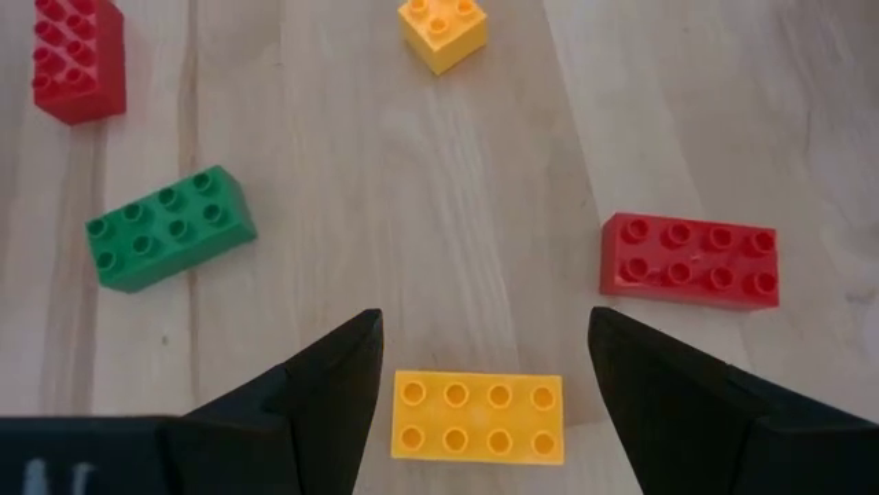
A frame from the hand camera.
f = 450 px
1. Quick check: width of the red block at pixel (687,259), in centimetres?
~3.3 centimetres
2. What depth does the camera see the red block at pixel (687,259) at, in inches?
~6.9 inches
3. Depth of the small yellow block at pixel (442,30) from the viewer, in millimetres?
~205 millimetres
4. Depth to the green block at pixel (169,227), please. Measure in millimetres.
~186 millimetres
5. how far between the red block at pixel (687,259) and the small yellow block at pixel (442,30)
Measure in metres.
~0.146 metres
